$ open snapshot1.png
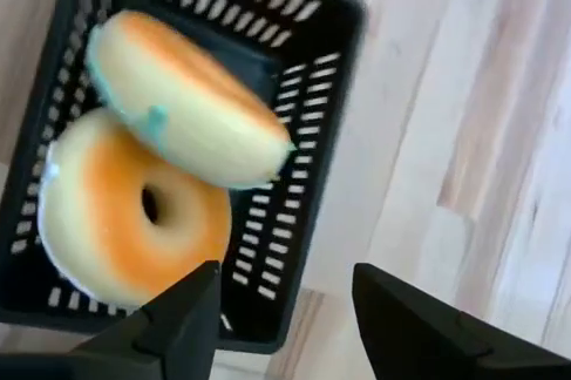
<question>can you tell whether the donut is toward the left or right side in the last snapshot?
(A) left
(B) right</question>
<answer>(A)</answer>
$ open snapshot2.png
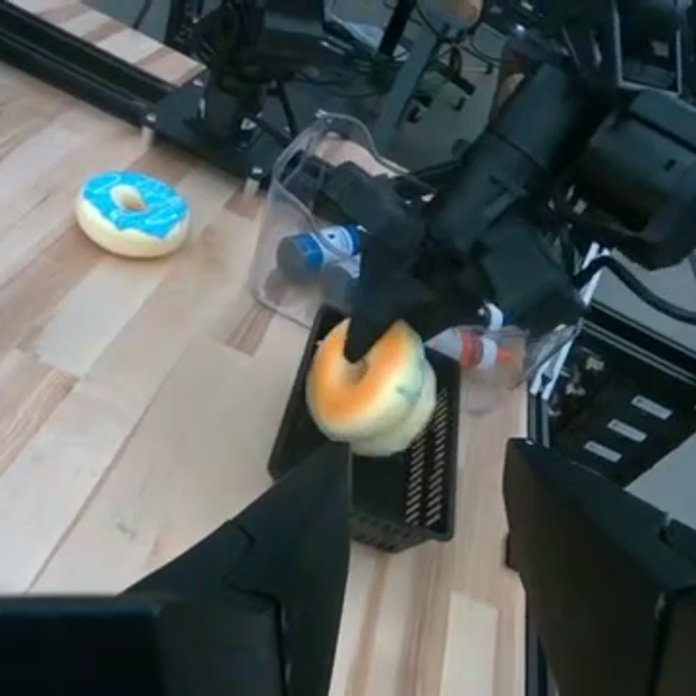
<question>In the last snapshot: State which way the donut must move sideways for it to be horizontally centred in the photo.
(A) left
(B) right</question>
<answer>(B)</answer>
